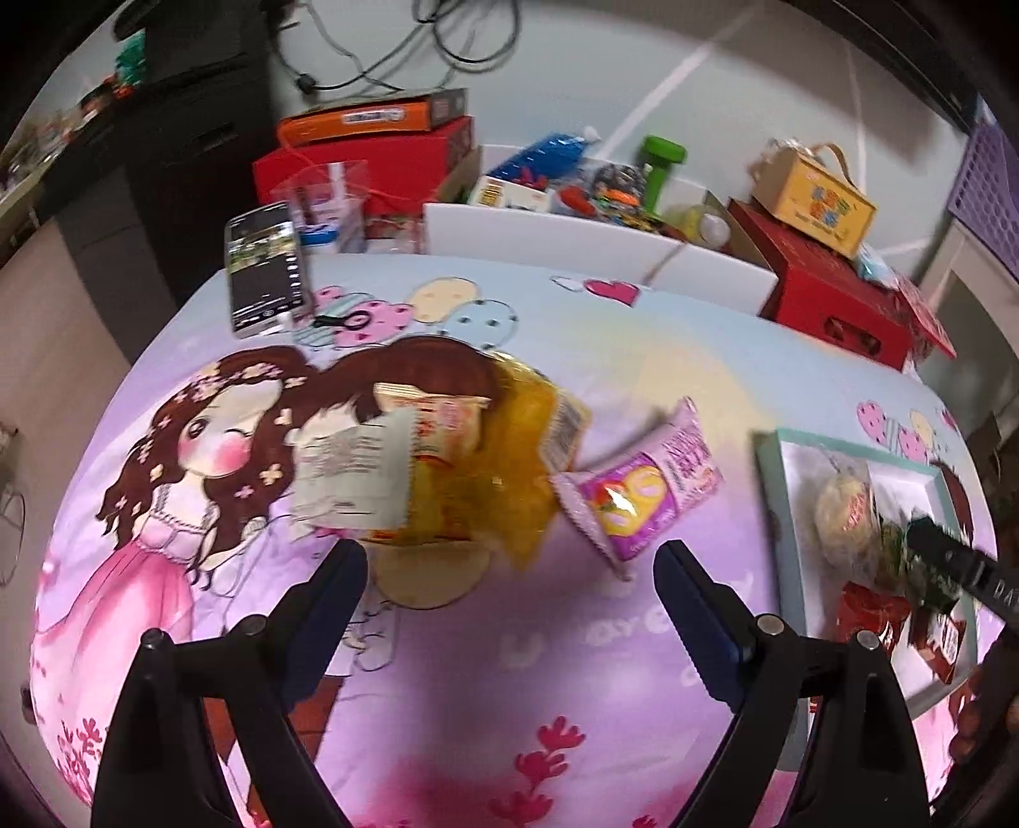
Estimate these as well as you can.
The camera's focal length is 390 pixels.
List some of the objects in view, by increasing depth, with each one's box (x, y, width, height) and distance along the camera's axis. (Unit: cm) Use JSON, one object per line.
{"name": "white paper packet", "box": [291, 407, 125, 131], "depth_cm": 17.0}
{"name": "yellow snack package", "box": [452, 353, 138, 215], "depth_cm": 18.1}
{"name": "purple snack package", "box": [550, 397, 173, 169], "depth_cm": 18.5}
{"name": "yellow snack package", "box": [369, 383, 120, 163], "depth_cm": 20.4}
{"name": "white open box", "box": [757, 429, 221, 338], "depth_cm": 24.3}
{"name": "smartphone", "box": [225, 203, 87, 135], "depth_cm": 29.3}
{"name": "white open box", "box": [424, 147, 353, 168], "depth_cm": 36.5}
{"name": "red box", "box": [253, 116, 220, 101], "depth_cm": 41.7}
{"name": "green plastic dumbbell", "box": [642, 135, 45, 79], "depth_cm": 45.8}

